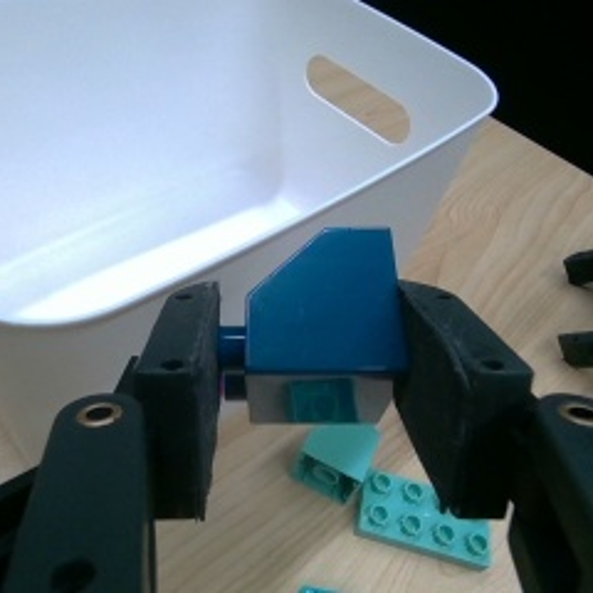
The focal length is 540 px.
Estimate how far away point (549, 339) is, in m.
0.357
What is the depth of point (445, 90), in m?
0.277
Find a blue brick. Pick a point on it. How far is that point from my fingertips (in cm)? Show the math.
Where the fingertips would meet: at (301, 333), depth ~ 11.4 cm
Blue brick: at (401, 520), depth ~ 25.3 cm
Forward = object depth - fingertip depth = 25.3 - 11.4 = 13.9 cm
Right of the fingertips ~ 6.0 cm
Down from the fingertips ~ 9.8 cm
Distance = sqrt(forward**2 + right**2 + down**2) = sqrt(13.9**2 + 6.0**2 + 9.8**2) = 18.0 cm
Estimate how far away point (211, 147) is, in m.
0.385
